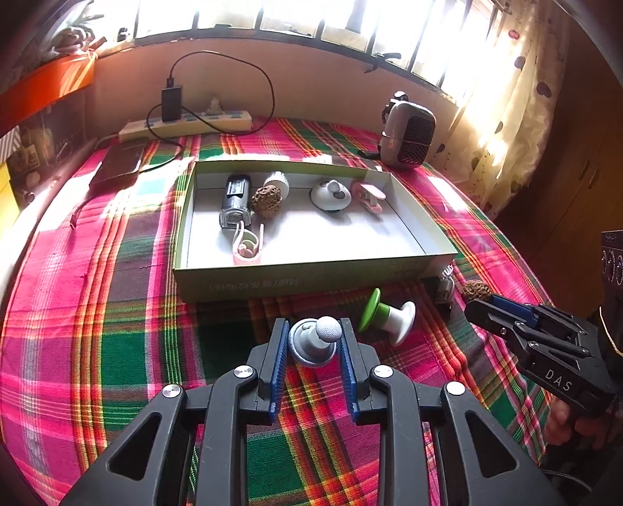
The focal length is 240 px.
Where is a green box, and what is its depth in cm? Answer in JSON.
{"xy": [312, 273], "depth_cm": 16.0}
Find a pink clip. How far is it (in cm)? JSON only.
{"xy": [248, 243], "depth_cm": 18.0}
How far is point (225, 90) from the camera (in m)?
0.399
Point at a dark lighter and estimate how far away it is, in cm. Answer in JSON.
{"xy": [234, 201], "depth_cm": 19.8}
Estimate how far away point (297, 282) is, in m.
0.163
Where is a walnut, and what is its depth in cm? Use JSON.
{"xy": [477, 290], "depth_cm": 15.6}
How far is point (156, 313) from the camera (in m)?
0.139
